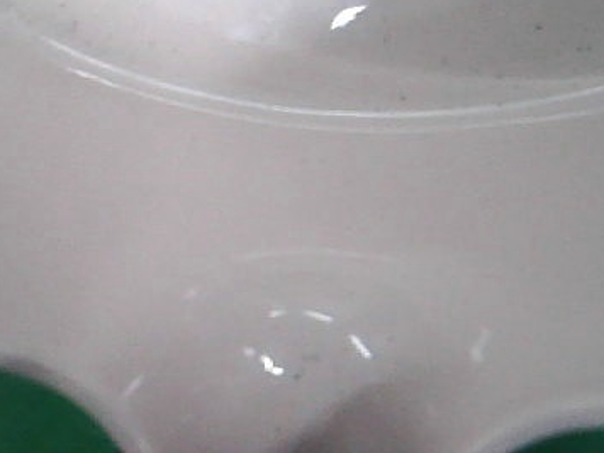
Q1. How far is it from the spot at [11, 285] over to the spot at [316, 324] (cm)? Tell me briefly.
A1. Approximately 3.8 cm.

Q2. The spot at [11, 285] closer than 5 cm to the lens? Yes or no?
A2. No

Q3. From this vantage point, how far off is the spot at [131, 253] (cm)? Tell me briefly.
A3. It's 10.8 cm away.

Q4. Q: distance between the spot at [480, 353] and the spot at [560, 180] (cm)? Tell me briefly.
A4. I'd say 2.9 cm.

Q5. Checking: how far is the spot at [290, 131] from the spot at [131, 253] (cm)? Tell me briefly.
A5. ~3.5 cm

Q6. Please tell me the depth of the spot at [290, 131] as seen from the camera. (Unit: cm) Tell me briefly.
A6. I'd estimate 12.9 cm.

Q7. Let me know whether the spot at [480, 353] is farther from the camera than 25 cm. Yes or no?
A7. No

